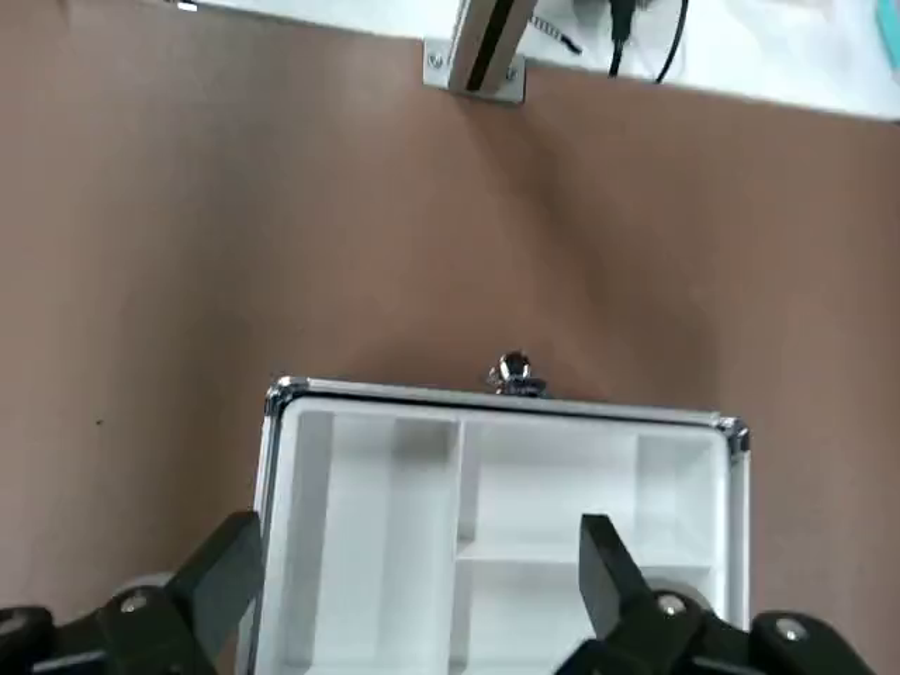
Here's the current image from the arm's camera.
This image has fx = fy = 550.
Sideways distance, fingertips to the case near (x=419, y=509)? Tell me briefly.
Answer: About 1.2 cm left, I think.
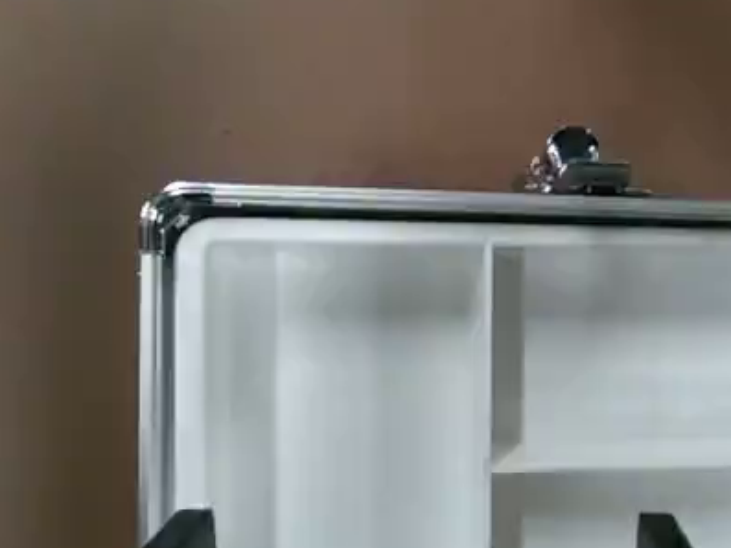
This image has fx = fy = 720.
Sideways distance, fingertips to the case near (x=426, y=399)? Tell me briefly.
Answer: About 0.7 cm left, I think.
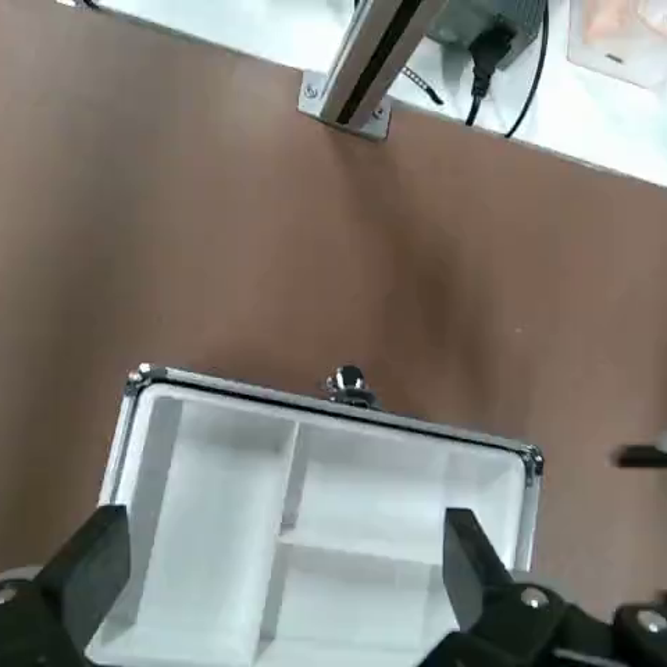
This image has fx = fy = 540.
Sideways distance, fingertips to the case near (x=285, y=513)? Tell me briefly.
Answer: About 1.4 cm left, I think.
